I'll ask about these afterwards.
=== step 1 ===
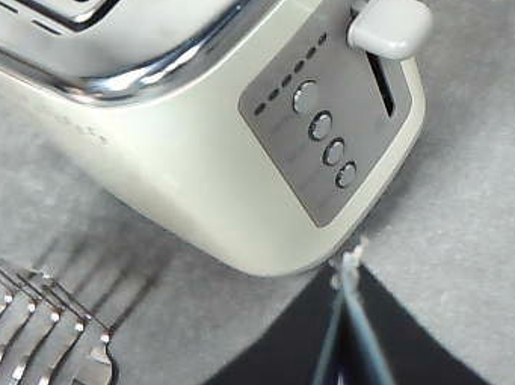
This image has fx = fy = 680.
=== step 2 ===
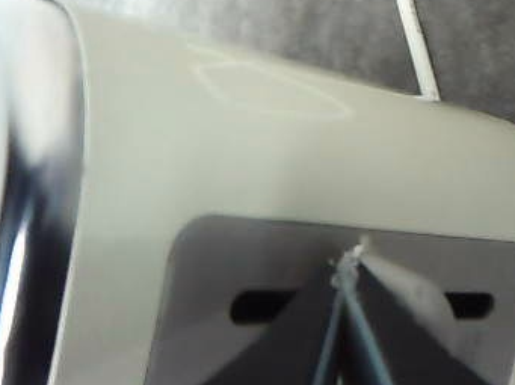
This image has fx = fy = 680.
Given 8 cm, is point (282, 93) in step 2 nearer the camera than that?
No.

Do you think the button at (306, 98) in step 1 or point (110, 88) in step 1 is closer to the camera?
Between the button at (306, 98) in step 1 and point (110, 88) in step 1, the one more in the foreground is point (110, 88) in step 1.

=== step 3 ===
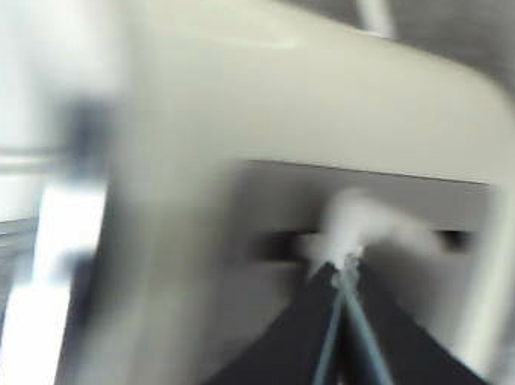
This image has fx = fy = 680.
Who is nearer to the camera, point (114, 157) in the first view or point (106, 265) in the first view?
Between point (106, 265) in the first view and point (114, 157) in the first view, the nearer to the camera turns out to be point (114, 157) in the first view.

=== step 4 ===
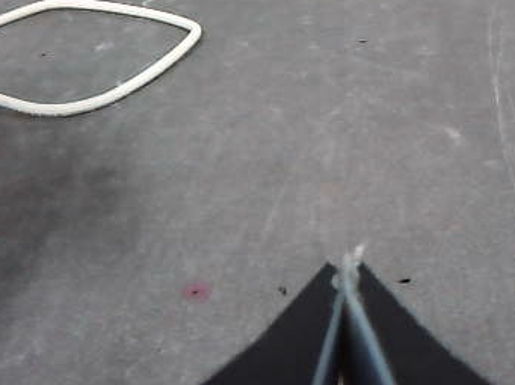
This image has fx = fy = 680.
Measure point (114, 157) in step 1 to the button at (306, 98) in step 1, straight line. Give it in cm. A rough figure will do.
The actual distance between point (114, 157) in step 1 and the button at (306, 98) in step 1 is close to 8 cm.

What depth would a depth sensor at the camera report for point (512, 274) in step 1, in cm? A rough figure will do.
Point (512, 274) in step 1 is at a depth of 33 cm.

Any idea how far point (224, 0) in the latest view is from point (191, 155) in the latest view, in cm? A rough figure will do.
Point (191, 155) in the latest view lies at a distance from point (224, 0) in the latest view of about 23 cm.

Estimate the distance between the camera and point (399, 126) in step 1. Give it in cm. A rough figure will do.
The photo places point (399, 126) in step 1 at a depth of 34 cm.

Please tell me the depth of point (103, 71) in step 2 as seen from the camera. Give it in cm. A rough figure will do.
The camera is separated from point (103, 71) in step 2 by 13 cm.

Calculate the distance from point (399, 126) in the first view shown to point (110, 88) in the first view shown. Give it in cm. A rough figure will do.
The real-world distance between point (399, 126) in the first view shown and point (110, 88) in the first view shown is approximately 16 cm.

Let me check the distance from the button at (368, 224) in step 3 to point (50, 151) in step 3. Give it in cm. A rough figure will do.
As the crow flies, the button at (368, 224) in step 3 to point (50, 151) in step 3 is 7 cm.

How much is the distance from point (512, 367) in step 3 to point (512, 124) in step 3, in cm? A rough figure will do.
The distance from point (512, 367) in step 3 to point (512, 124) in step 3 is 9 cm.

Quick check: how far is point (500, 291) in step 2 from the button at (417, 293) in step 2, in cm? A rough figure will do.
A straight line from point (500, 291) in step 2 to the button at (417, 293) in step 2 would be 4 cm long.

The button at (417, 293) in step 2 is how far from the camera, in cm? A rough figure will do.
The estimated depth of the button at (417, 293) in step 2 from the camera is 16 cm.

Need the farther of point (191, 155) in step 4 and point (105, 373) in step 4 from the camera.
When point (191, 155) in step 4 and point (105, 373) in step 4 are compared by camera distance, the farther is point (191, 155) in step 4.

